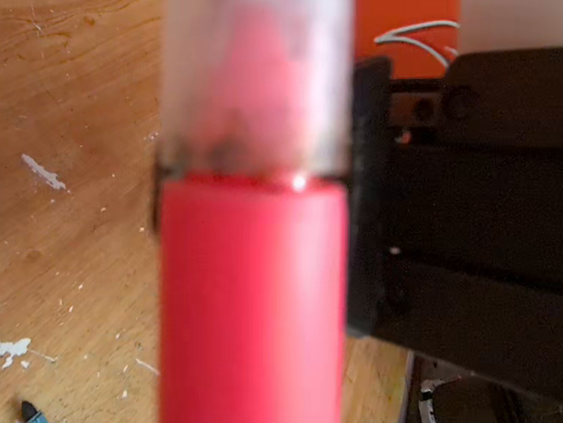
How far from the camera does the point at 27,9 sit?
29.5 cm

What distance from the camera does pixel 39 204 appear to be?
0.249 meters

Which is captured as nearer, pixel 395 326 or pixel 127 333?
pixel 395 326

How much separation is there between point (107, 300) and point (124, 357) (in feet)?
0.096

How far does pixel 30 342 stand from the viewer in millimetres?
221

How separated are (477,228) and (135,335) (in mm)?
199

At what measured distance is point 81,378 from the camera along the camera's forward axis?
233mm

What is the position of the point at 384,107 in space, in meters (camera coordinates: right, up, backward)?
(0.025, 0.025, -0.126)

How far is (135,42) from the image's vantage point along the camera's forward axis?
1.192 ft

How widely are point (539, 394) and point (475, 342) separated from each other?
0.014 meters

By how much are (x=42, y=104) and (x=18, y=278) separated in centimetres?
10.4

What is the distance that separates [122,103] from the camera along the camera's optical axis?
328 mm

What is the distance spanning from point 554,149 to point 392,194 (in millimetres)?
37

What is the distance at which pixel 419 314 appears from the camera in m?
0.126

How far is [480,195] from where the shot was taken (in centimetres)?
12.0

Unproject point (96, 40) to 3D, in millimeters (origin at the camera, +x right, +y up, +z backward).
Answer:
(-135, 117, -333)

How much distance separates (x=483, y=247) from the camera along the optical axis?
12.0cm

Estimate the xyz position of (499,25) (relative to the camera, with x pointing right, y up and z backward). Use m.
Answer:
(0.051, 0.042, -0.120)
